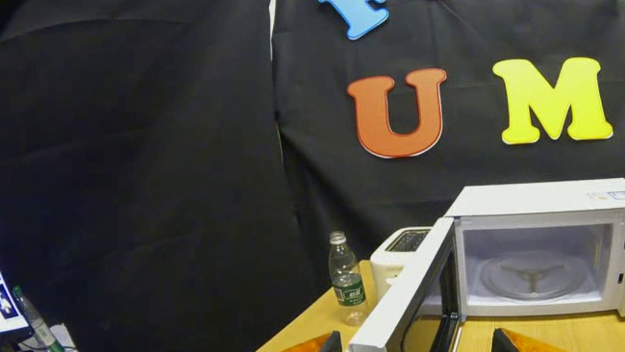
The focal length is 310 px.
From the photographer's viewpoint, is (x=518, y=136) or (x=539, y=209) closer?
(x=539, y=209)

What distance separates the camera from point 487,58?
72.1 centimetres

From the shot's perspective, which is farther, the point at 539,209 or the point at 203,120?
the point at 203,120

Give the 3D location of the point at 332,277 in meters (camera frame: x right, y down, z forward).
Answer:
(0.028, 0.209, 0.539)

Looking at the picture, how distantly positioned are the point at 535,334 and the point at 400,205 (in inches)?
22.44

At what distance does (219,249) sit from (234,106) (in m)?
0.470

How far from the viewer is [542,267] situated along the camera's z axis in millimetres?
449

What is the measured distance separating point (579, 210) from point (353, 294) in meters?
0.423

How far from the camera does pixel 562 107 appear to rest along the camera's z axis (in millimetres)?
622

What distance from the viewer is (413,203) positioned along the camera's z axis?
846mm

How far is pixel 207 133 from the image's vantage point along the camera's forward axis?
0.858 meters

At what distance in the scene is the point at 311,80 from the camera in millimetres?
970

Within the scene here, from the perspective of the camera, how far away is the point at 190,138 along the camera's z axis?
2.723ft

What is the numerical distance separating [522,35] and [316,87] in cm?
66.2

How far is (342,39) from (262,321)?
3.482ft

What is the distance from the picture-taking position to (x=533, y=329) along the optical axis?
34.9 centimetres

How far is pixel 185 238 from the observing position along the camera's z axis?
80.3 cm

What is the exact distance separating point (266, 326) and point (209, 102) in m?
0.801

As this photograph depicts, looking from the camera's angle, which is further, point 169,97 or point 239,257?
point 239,257

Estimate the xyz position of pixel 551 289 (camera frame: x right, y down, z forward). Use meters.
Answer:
(0.402, 0.229, 0.381)

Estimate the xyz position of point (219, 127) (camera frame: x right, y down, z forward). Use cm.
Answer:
(-28.4, -16.1, 88.1)
